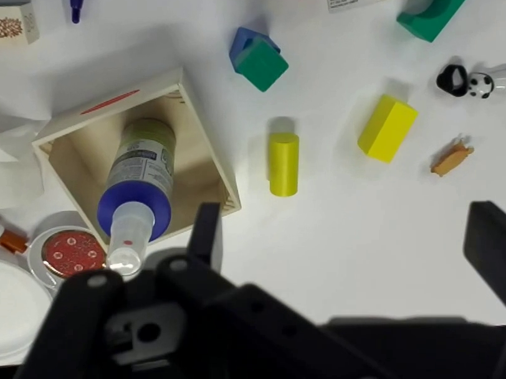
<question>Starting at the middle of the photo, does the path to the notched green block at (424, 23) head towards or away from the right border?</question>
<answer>Towards.</answer>
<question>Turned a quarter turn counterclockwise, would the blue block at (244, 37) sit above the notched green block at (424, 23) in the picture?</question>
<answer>No.</answer>
